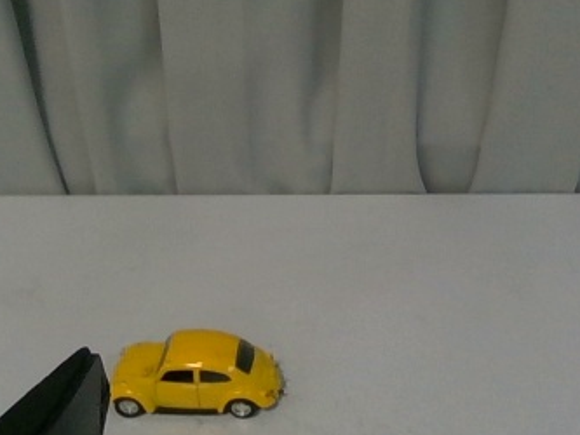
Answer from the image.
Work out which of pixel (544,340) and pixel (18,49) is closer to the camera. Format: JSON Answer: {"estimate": "pixel (544,340)"}
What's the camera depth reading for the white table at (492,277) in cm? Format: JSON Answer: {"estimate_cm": 53.0}
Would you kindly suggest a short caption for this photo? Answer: Yellow toy car before a pale curtain
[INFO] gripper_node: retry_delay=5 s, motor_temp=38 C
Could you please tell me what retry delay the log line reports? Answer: The log line reports a retry delay of 5 s.
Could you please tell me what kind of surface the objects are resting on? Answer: A plain, pale flat surface
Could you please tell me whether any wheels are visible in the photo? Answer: Yes, wheels are visible in the photo.
